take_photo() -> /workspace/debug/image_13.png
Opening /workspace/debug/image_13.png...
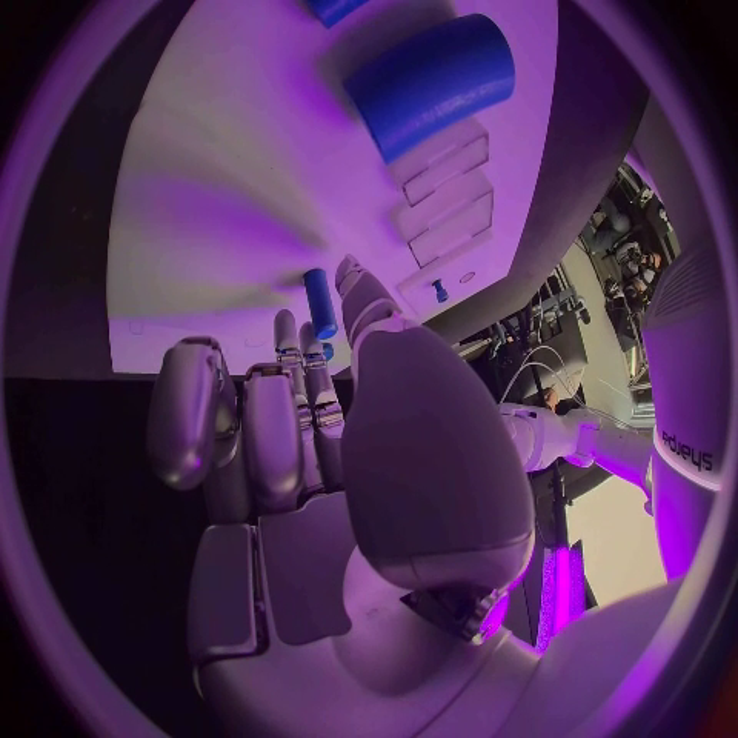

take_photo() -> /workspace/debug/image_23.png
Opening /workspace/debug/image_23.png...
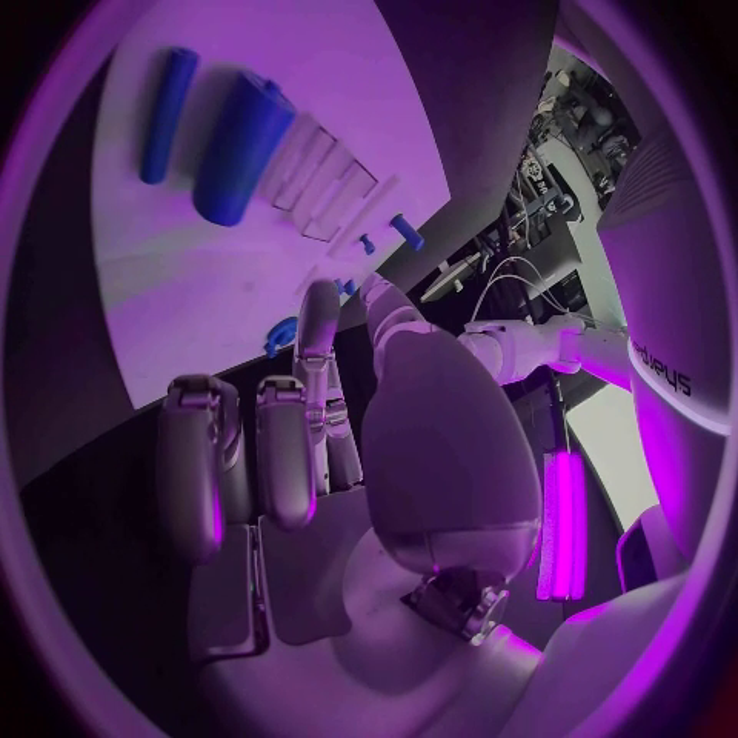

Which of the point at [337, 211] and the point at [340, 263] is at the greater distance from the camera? the point at [340, 263]
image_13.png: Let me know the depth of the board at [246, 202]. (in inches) 3.3 inches
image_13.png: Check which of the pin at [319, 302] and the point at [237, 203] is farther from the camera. the pin at [319, 302]
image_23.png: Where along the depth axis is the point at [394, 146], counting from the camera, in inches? 5.5 inches
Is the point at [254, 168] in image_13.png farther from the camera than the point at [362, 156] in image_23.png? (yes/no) no
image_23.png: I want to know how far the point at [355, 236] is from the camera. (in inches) 8.9 inches
